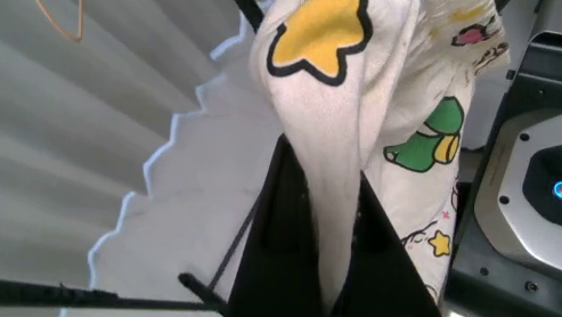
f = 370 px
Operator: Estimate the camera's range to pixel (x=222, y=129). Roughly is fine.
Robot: About 148 centimetres.
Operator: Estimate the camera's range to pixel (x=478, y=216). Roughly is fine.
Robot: About 33 centimetres.
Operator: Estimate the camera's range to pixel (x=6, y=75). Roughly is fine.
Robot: About 102 centimetres.
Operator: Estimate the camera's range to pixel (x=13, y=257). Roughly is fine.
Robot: About 122 centimetres.
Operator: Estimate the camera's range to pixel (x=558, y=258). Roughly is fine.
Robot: About 29 centimetres.
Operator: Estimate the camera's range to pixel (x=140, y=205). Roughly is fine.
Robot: About 149 centimetres.
